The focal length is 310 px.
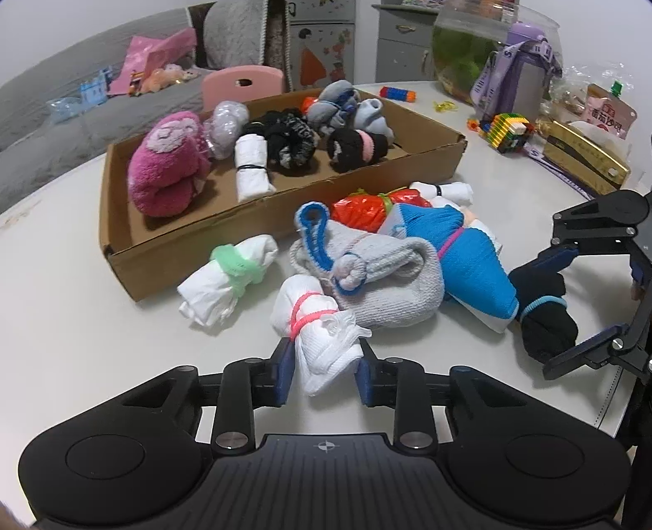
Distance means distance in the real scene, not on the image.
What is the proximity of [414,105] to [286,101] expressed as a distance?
9.94 inches

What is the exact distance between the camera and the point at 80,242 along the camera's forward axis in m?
0.236

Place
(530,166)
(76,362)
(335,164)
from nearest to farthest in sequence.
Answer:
(76,362) < (335,164) < (530,166)

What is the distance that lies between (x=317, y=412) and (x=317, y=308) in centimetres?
5.5

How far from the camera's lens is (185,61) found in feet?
3.594

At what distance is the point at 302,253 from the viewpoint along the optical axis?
173 mm

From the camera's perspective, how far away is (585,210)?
0.177m

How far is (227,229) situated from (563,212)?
24.9 centimetres

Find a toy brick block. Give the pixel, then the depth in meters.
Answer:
[509,132], 0.342 meters

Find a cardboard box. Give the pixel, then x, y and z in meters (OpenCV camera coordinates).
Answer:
(285, 218), at (-0.027, -0.032, 0.207)

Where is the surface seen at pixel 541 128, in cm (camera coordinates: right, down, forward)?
(41.2, -26.6, 45.0)

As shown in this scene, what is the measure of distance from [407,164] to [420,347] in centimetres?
14.8

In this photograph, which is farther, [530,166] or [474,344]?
[530,166]

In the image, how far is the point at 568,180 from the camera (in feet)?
1.098

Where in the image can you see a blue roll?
(473, 268)

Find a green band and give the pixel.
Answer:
[233,261]

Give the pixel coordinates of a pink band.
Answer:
[314,317]

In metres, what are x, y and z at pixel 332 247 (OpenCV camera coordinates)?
(0.004, -0.010, 0.171)

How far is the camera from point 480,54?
0.439 metres

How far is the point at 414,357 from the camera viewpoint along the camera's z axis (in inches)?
6.61

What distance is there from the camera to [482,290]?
15.5cm

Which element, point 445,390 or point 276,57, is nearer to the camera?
point 445,390
